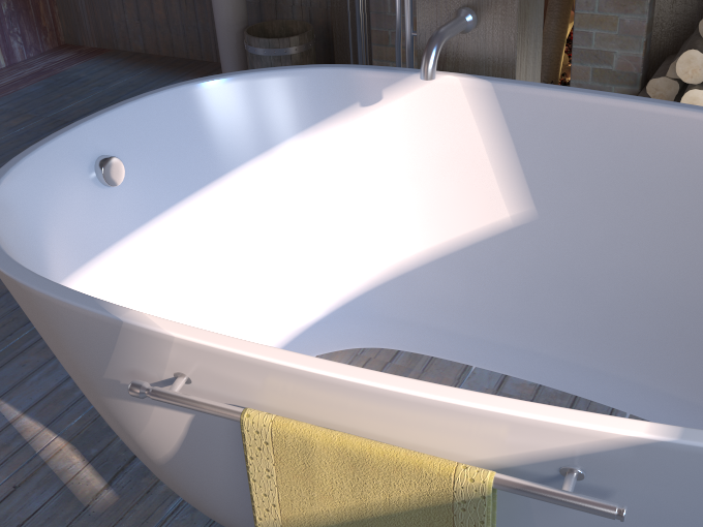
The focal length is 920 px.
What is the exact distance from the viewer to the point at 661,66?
10.8 ft

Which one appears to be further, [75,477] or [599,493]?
[75,477]

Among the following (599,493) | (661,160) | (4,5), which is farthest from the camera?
(4,5)

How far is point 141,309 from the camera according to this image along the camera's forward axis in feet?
6.89

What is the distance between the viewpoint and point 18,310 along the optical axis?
263 cm

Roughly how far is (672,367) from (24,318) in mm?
1727

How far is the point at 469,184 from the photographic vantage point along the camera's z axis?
7.36ft

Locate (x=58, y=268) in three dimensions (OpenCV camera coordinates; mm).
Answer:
(-595, 10, 1887)

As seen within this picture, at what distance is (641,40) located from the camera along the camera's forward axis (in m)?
3.29

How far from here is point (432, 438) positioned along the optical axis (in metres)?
1.20

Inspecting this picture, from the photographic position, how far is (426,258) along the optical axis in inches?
92.2

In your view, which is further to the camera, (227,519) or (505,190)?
(505,190)

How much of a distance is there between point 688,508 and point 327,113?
146 centimetres

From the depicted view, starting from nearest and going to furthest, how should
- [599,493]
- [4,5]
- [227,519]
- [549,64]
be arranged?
1. [599,493]
2. [227,519]
3. [549,64]
4. [4,5]

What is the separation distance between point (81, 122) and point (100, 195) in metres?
0.17

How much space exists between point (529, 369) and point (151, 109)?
1101 mm

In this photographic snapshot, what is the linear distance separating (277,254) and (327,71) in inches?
18.9

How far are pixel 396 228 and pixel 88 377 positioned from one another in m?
1.01

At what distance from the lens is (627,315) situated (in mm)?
2112

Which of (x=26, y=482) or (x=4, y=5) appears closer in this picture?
(x=26, y=482)

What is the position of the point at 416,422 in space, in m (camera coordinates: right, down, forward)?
(0.08, 0.21, 1.19)

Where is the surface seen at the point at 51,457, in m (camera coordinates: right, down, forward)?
(-0.67, 0.43, 2.08)

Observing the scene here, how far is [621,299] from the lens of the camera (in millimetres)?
2112
